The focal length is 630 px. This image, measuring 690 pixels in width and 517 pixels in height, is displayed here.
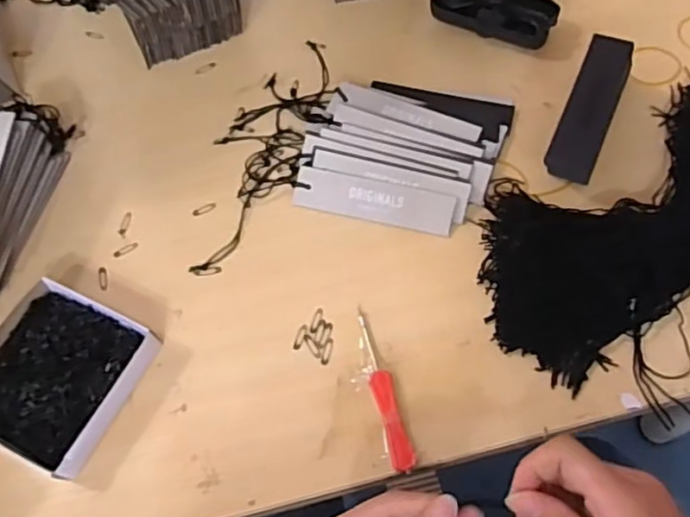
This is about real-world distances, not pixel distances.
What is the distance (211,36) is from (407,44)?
179 millimetres

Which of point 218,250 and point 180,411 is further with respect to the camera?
point 218,250

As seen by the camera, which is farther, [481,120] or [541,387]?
[481,120]

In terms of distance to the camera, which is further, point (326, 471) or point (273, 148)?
point (273, 148)

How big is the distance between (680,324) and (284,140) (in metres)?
0.334

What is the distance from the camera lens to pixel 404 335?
1.469 feet

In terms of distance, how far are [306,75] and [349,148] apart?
10.1 centimetres

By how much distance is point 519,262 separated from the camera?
44.3 cm

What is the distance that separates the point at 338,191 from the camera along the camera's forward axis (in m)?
0.493

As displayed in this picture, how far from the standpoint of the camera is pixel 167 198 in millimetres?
514

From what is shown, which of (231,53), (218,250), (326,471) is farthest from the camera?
(231,53)

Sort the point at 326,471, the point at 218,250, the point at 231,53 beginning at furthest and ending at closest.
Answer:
the point at 231,53 → the point at 218,250 → the point at 326,471

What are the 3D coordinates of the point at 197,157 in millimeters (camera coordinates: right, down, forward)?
(-123, -85, 530)

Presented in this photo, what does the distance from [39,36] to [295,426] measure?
1.480ft

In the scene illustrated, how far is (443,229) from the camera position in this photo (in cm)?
47.7

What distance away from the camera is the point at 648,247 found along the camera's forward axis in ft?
1.446

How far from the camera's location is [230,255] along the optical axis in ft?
1.595

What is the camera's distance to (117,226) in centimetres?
50.7

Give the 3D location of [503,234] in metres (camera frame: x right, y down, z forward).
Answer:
(0.117, -0.018, 0.456)

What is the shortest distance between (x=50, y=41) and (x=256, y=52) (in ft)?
0.657

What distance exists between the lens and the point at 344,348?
0.446 m

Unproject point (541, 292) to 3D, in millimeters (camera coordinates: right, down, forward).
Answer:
(139, 24, 438)

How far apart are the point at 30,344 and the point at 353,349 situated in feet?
0.730
